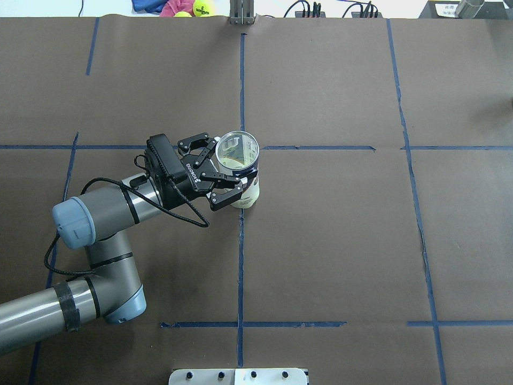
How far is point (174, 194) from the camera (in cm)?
60.4
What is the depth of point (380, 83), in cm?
97.0
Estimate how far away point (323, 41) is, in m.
1.018
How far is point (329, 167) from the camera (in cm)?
88.6
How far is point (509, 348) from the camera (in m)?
0.744
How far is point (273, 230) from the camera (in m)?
0.826
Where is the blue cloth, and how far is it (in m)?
(150, 6), 1.174 m
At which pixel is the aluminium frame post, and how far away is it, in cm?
(241, 11), 98.9 cm
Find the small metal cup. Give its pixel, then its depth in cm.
(465, 8), 107.8 cm
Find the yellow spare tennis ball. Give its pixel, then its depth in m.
(201, 8), 1.120 m
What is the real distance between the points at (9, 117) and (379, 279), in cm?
95.5
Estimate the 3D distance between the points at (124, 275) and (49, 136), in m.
0.458
